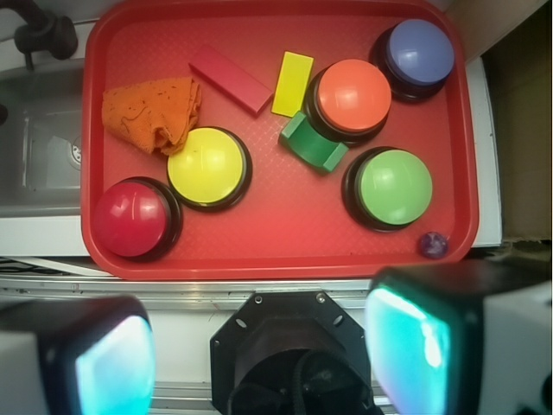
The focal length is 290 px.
<question>For this image, determine the depth of point (51, 211). Measure in inches. A rough figure will do. Just the number.</question>
<answer>12</answer>
<question>What's the depth of point (257, 151) in this frame? Measure in inches. A rough figure will do. Just the number.</question>
<answer>12</answer>
<question>Compute the depth of point (92, 150) in camera coordinates. Measure in inches. A rough figure will do. Just the number.</question>
<answer>11</answer>
<question>How far off is point (159, 238) from whoever took this picture? Measure in inches. A rough figure will do. Just the number.</question>
<answer>11</answer>
<question>What's the distance from my viewpoint to point (218, 220)? Measure in inches. A rough figure will do. Just the number.</question>
<answer>12</answer>
<question>Point (235, 32) — depth? Measure in inches. A rough figure will do. Just the number.</question>
<answer>12</answer>
